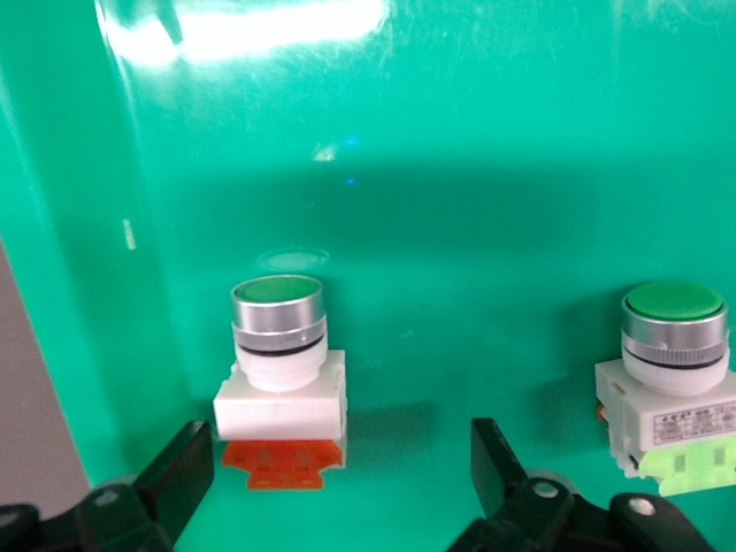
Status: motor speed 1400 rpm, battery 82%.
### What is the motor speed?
1400 rpm

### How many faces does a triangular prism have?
Five faces

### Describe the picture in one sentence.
Two push-button switches with green tops and silver rings sit on a shiny green surface, with black gripper fingers at the bottom edge.

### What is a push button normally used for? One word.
Switching

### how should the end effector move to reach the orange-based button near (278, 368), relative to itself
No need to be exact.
Left 2 centimeters / up 4 centimeters / back 3 centimeters.

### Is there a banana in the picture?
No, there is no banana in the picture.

